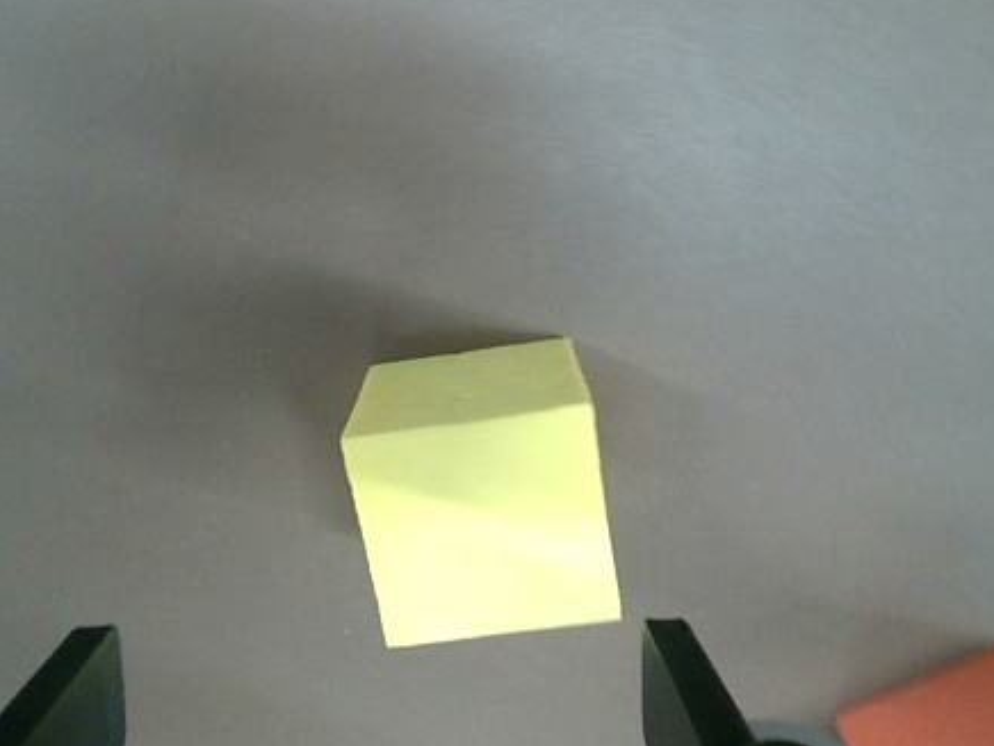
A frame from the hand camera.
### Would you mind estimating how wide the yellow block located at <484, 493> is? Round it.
6 cm

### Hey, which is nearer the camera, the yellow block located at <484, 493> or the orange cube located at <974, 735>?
the yellow block

